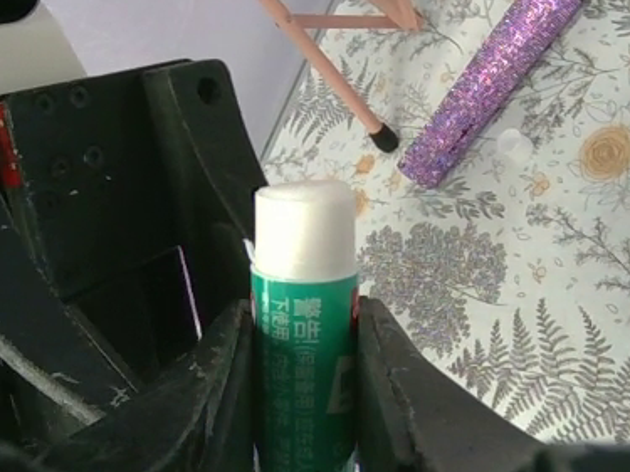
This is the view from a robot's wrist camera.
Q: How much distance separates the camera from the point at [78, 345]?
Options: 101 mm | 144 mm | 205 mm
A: 144 mm
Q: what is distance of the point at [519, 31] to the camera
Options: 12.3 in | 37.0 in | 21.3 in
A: 21.3 in
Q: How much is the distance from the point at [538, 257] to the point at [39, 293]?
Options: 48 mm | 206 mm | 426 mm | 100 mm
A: 426 mm
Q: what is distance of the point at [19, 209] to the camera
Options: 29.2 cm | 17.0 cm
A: 17.0 cm
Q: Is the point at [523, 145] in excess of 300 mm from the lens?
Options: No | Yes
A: Yes
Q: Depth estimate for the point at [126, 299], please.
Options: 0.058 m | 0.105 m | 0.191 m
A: 0.191 m
